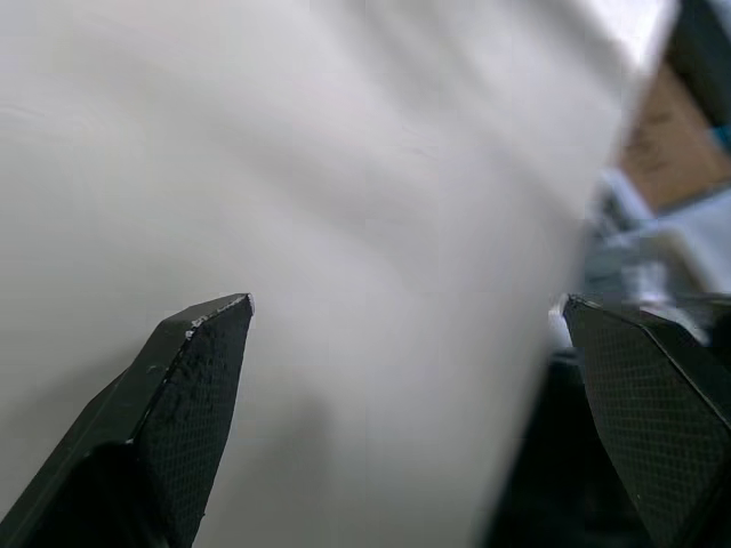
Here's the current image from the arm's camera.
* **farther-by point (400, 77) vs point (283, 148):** 1.7 in
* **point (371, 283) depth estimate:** 5.5 in
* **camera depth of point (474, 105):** 8.1 in
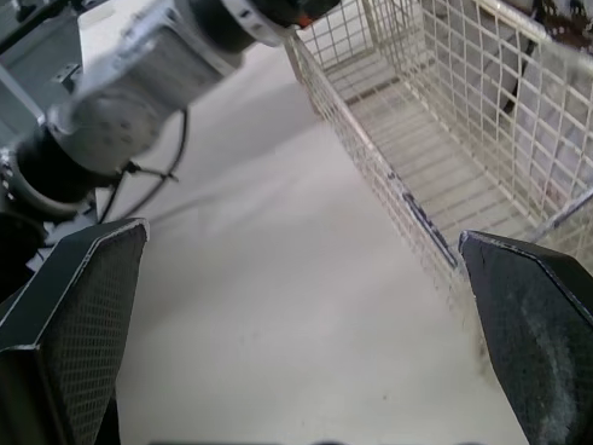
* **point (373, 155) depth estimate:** 8.2 in
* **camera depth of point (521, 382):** 3.2 in
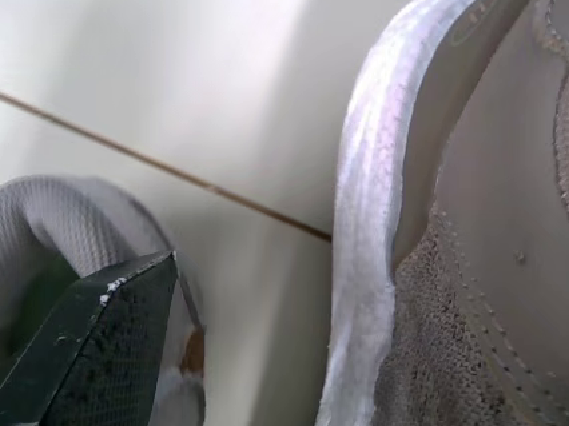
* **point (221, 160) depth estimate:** 6.2 in
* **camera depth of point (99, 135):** 6.3 in
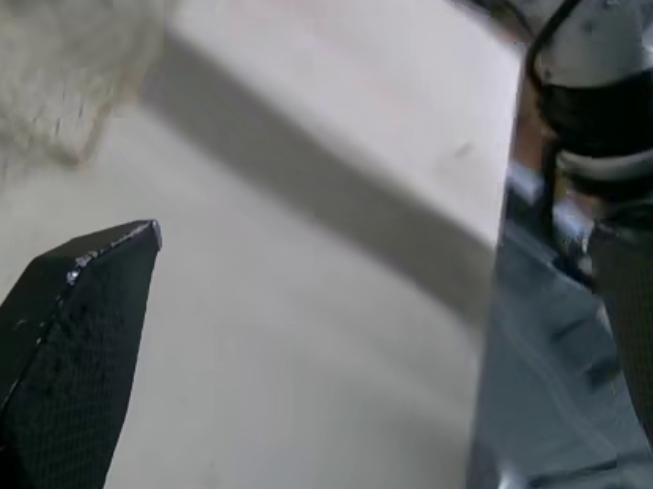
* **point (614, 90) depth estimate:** 11.2 in
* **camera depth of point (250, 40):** 13.6 in
